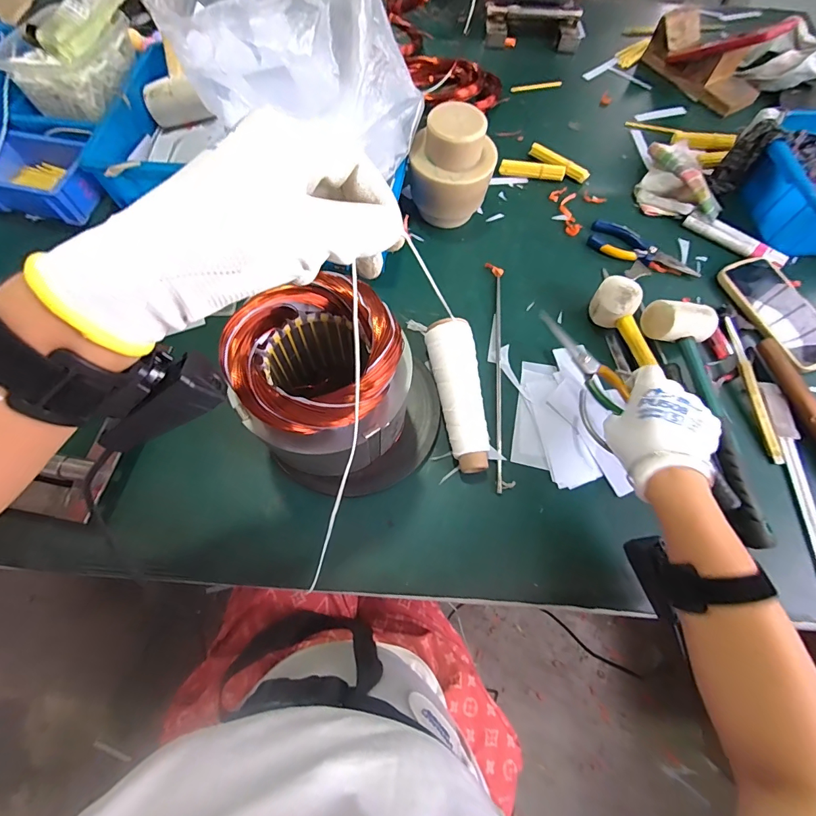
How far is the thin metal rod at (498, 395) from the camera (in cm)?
48.5
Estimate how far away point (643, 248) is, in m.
0.554
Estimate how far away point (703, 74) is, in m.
0.675
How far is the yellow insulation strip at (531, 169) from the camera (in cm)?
61.7
